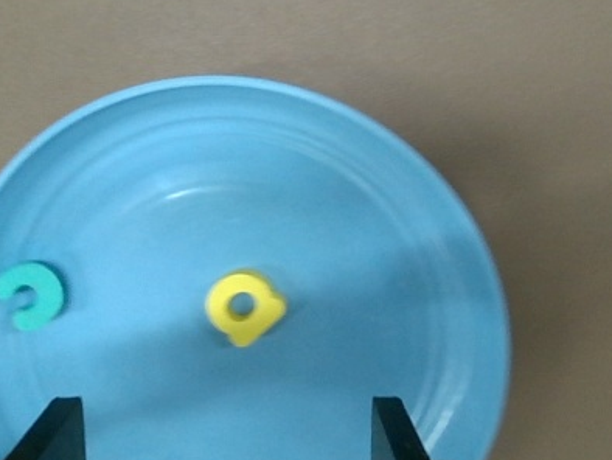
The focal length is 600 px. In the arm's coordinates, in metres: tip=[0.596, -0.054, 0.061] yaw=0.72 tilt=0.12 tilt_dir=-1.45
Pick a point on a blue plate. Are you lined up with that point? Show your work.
Blue plate: at (227, 449)
Where the gripper would land: (247, 334)
Gap right in the image ≈ -0.009 m
Gap up in the image ≈ -0.050 m
Image right, in the arm's axes = (cos(yaw), sin(yaw)) = (cos(0.72), sin(0.72)) = (0.752, 0.659)
Image up, in the arm's axes = (-sin(yaw), cos(yaw)) = (-0.659, 0.752)
Move = gap right × image right + gap up × image up = -0.009 × (0.752, 0.659) + (-0.050) × (-0.659, 0.752) = (0.026, -0.044) m
Goal = tip + move = (0.596, -0.054) + (0.026, -0.044) = (0.622, -0.098) m
Distance to move = √(0.026² + (-0.044)²) = 0.051 m
Lined up (within 0.02 m)? 0.051 ≥ 0.02, so no
